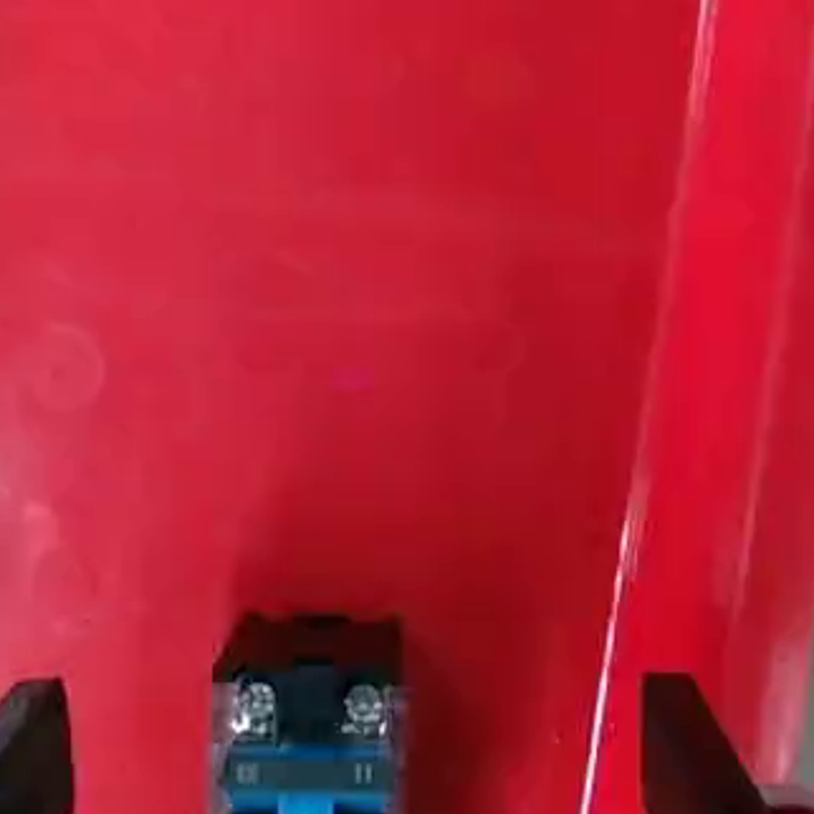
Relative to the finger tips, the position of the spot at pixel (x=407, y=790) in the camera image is lower.
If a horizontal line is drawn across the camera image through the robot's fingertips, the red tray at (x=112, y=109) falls above it.
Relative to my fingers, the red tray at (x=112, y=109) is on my left.
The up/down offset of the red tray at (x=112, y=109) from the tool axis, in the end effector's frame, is 9.4 cm up.
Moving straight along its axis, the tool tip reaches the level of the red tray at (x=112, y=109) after 3.5 cm.
